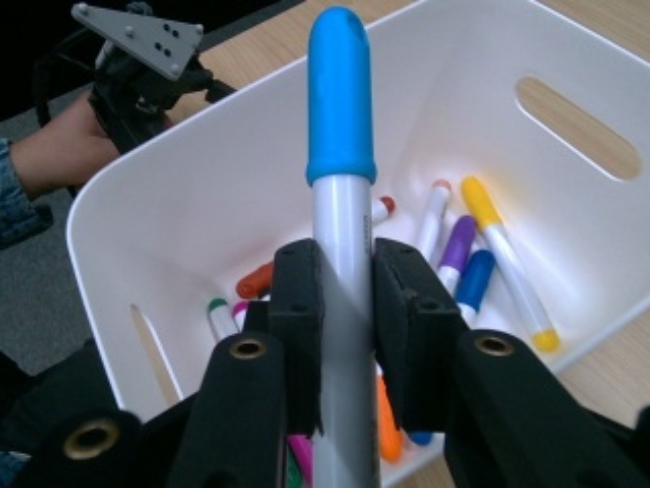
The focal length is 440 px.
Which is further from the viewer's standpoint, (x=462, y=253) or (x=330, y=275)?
(x=462, y=253)

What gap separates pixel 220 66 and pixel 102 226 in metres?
0.307

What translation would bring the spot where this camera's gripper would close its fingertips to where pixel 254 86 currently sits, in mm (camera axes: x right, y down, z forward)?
(-39, -85, 106)

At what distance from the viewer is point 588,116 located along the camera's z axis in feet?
1.219

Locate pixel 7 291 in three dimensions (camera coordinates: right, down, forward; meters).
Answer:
(-0.782, 0.117, 1.045)

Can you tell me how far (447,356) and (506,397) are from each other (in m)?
0.016

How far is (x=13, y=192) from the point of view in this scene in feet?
1.097

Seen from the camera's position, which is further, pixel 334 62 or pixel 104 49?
pixel 104 49

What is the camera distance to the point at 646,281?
0.235 m

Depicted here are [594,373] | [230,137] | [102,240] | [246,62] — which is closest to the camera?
[102,240]

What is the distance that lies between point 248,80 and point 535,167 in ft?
0.951

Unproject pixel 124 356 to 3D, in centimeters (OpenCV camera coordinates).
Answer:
(-8.0, 4.5, 17.2)

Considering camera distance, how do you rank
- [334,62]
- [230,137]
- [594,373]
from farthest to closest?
[594,373], [230,137], [334,62]

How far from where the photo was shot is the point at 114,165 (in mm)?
203

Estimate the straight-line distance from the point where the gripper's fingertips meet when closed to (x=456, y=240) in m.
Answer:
0.211

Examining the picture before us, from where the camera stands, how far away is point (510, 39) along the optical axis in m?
0.250

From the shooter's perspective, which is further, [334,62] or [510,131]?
[510,131]

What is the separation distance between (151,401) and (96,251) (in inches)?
3.11

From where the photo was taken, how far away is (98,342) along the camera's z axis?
0.161 metres

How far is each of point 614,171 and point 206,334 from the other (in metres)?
0.326

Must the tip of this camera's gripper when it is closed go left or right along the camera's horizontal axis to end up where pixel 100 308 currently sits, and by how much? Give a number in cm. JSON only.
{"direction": "left", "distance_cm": 9.7}

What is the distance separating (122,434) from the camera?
5.5cm

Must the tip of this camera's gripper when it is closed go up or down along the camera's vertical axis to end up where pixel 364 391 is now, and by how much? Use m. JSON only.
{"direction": "down", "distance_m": 0.024}

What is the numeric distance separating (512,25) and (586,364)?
0.206 metres

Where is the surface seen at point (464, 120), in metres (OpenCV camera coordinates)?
(0.094, -0.083, 0.302)

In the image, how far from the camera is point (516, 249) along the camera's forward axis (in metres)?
0.309

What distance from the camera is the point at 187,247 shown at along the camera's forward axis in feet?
0.892
